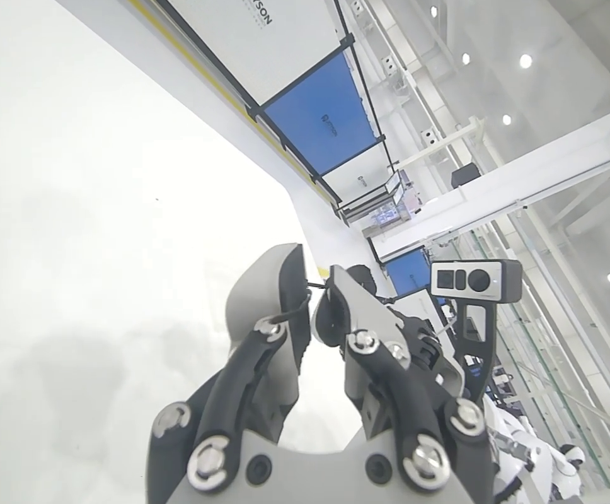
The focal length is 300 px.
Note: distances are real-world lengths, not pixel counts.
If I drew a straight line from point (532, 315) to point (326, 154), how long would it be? approx. 394.4 cm
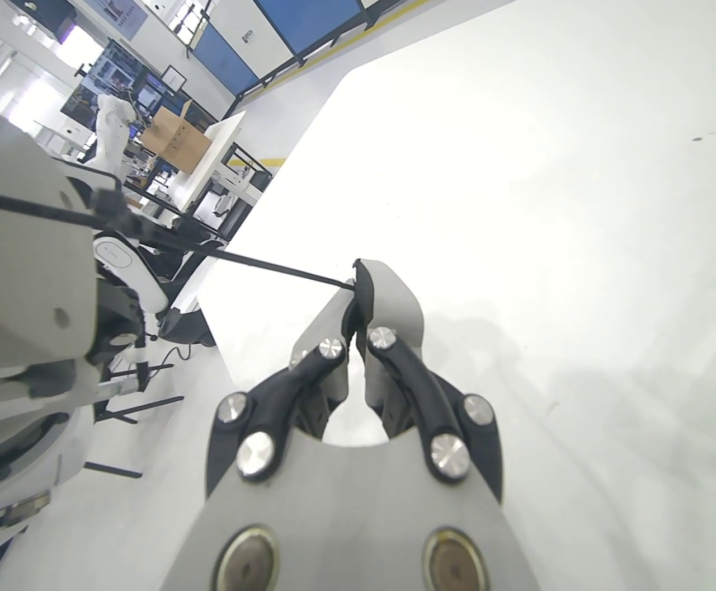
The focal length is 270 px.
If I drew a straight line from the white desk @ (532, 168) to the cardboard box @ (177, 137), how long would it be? approx. 166.2 cm
